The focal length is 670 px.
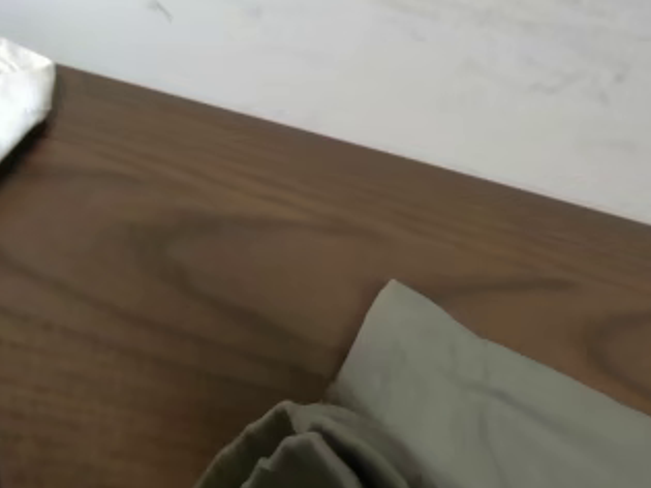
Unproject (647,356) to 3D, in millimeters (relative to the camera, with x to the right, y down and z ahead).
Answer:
(157, 55, 310)

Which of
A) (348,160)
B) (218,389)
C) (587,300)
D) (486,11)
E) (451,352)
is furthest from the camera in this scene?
(348,160)

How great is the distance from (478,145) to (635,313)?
0.120m

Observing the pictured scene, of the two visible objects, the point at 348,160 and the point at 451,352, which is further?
the point at 348,160

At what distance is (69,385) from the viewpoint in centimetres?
23.0

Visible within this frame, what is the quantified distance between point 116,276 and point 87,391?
0.051 m

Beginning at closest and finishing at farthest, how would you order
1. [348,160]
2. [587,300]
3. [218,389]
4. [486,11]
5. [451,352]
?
[218,389] < [451,352] < [486,11] < [587,300] < [348,160]

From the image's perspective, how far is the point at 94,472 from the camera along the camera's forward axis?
0.694 ft

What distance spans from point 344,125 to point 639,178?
0.168 m

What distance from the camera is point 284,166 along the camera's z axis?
1.103 ft

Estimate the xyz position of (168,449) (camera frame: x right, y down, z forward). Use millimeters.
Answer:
(-51, 67, 222)

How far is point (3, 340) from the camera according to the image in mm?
235

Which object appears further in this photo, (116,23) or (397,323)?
(116,23)

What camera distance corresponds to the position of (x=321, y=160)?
34.7cm

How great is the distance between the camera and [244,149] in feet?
1.107

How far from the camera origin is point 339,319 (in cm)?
27.9

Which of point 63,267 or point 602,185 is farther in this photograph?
point 602,185

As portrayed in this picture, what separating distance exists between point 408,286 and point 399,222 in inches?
1.62

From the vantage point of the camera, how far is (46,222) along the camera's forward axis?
0.903 ft

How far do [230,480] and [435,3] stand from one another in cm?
22.1

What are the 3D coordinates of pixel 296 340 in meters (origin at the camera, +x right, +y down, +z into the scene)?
(-0.011, 0.038, 0.265)

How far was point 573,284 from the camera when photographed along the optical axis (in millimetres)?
333

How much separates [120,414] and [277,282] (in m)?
0.085
